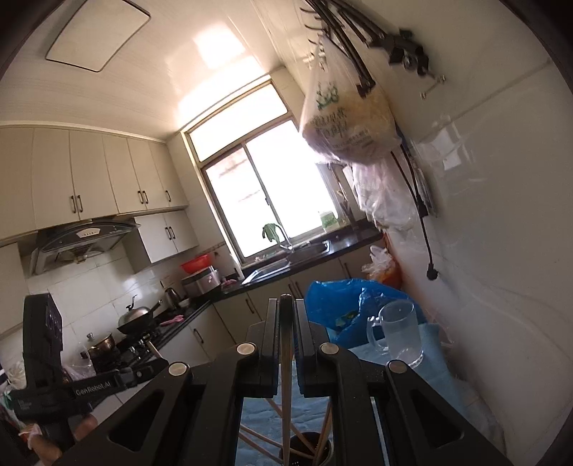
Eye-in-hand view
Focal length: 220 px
Input: For this image, determine the depth of the spot at pixel (343, 226). Report lengths in cm. No need to be exact.
Output: Around 194 cm.
Input: For this image, determine the depth of the spot at pixel (193, 187). Report lengths in cm. No need to be exact.
Output: Around 218 cm.
Input: For this image, determine the depth of the spot at pixel (123, 312). Report lengths in cm. No need to be exact.
Output: Around 140 cm.
Input: For this image, determine the depth of the spot at pixel (288, 185). Report lengths in cm. No need to be exact.
Output: Around 206 cm.
Input: For this image, determine the depth of the spot at pixel (186, 100). Report lengths in cm. No need to be exact.
Output: Around 164 cm.
Input: For this image, determine the depth of the spot at pixel (130, 91). Report lengths in cm. No need to be exact.
Output: Around 107 cm.
